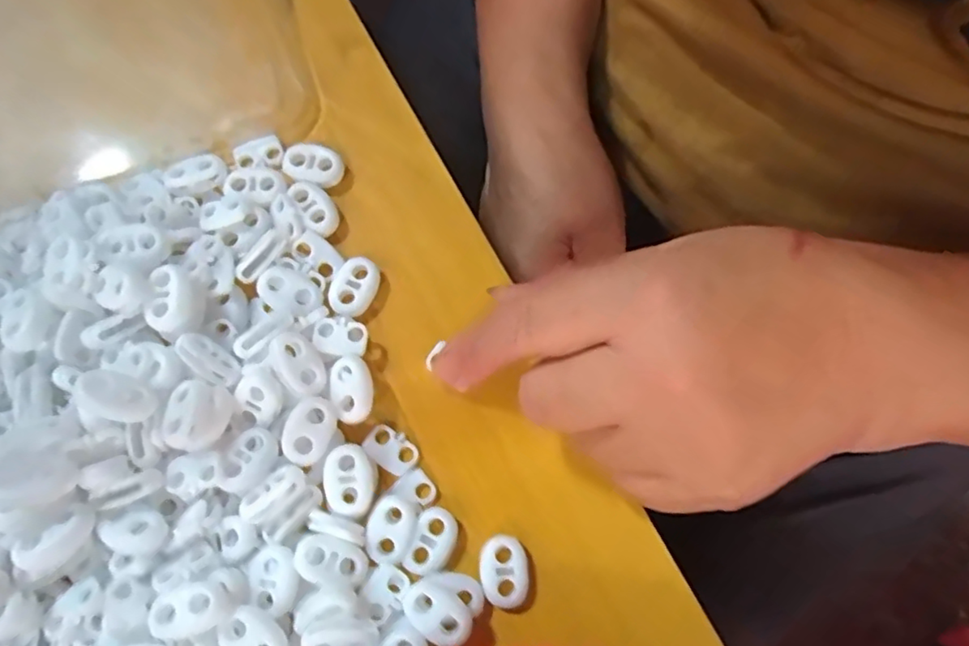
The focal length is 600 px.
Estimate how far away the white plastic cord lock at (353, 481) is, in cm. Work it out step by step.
Endpoints: (349, 443), (349, 518)
Physical size ≈ 2.4 cm
Apparent size = 518 - 443 = 75 px
Distance from the camera = focal length * physical size / apparent size = 600 * 2.4 / 75 = 19.2 cm
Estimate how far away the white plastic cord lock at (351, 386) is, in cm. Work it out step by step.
Endpoints: (346, 356), (356, 424)
Physical size ≈ 2.3 cm
Apparent size = sqrt((356 - 346)^2 + (424 - 356)^2) = 69 px
Distance from the camera = focal length * physical size / apparent size = 600 * 2.3 / 69 = 20.0 cm
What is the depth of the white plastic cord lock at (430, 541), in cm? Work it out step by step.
Endpoints: (443, 508), (418, 576)
Physical size ≈ 2.3 cm
Apparent size = sqrt((443 - 418)^2 + (576 - 508)^2) = 72 px
Distance from the camera = focal length * physical size / apparent size = 600 * 2.3 / 72 = 19.2 cm
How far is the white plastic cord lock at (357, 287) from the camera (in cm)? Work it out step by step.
Endpoints: (354, 257), (354, 318)
Physical size ≈ 2.2 cm
Apparent size = 318 - 257 = 61 px
Distance from the camera = focal length * physical size / apparent size = 600 * 2.2 / 61 = 21.6 cm
